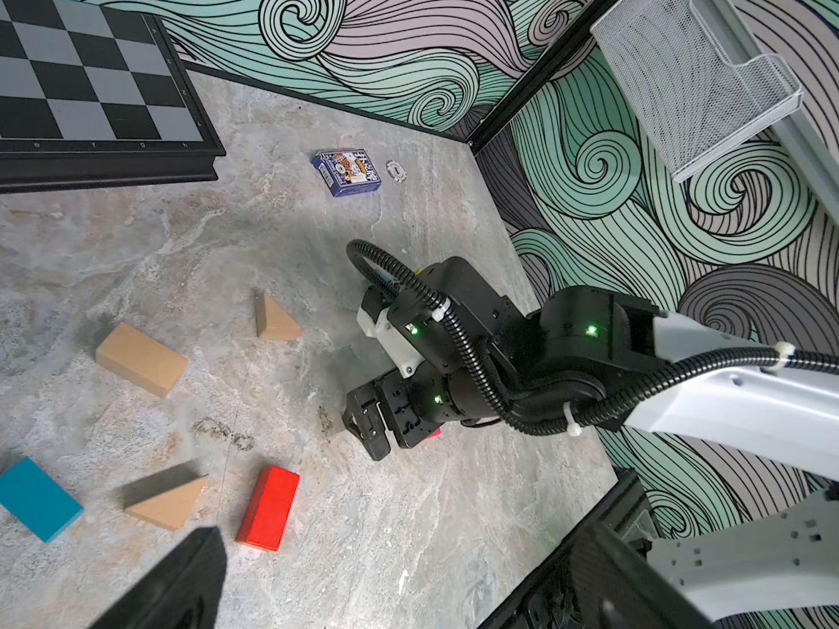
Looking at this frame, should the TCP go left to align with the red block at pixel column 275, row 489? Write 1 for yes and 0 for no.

1

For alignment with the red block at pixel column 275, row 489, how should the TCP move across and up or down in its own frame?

Left: 10.5 centimetres / down: 18.3 centimetres.

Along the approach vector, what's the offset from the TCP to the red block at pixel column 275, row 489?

17.5 centimetres.

